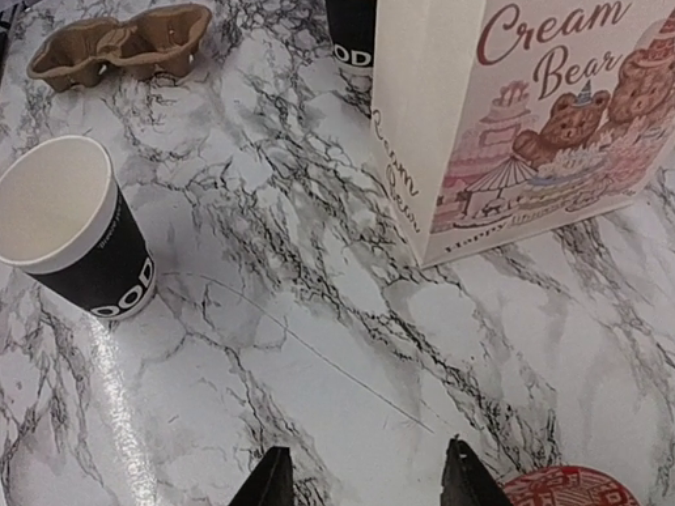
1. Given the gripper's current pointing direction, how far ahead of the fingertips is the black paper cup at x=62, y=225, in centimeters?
~17.8 cm.
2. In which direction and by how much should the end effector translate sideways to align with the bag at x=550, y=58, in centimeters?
Right by 8.2 cm.
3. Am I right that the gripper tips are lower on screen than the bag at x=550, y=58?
Yes.
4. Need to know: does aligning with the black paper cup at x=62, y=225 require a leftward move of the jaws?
Yes.
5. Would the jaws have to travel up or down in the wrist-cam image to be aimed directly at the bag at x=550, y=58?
Up.
